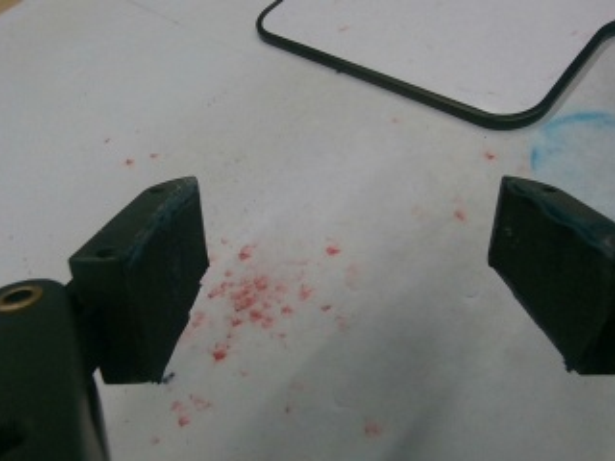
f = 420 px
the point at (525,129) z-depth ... 6 in
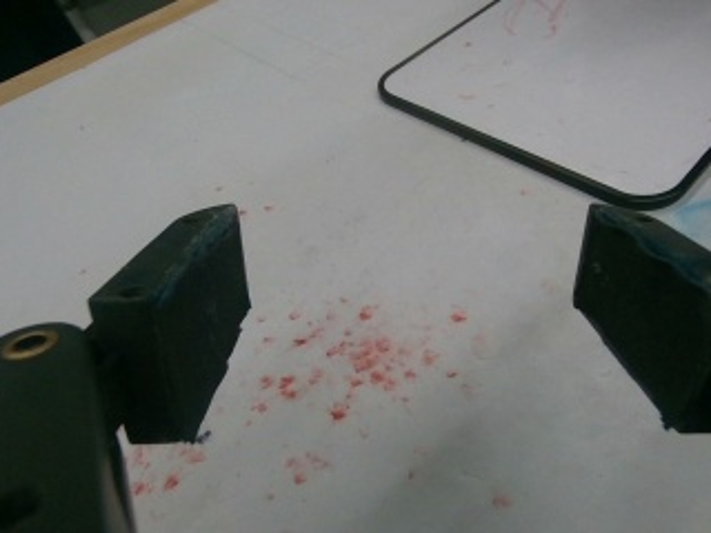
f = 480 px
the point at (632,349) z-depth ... 4 in
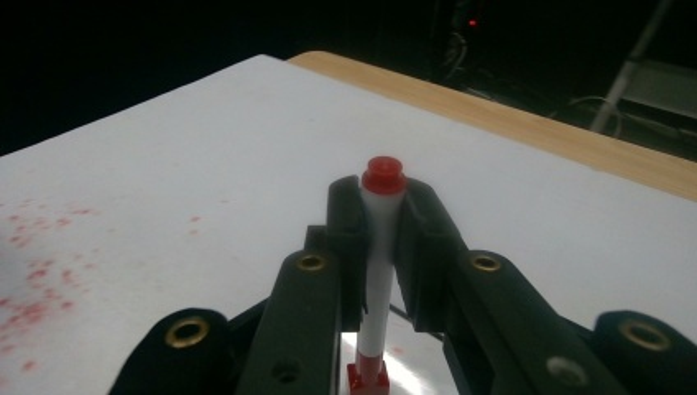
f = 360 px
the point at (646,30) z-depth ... 46 in
